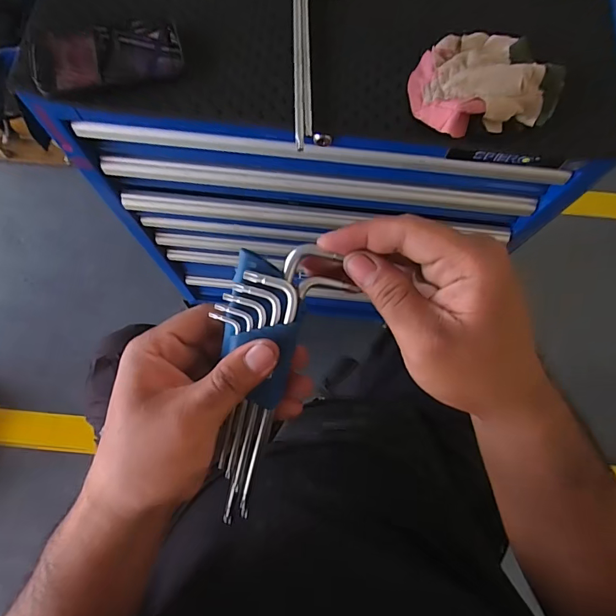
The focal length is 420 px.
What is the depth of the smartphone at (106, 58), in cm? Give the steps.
Edge pixels: (29, 67), (181, 44)
Real span across the view: about 16.5 cm
Span in pixels = sqrt((181 - 29)^2 + (67 - 44)^2) = 154 px
Distance = focal length * real span / span in pixels = 420 * 16.5 / 154 = 45.0 cm
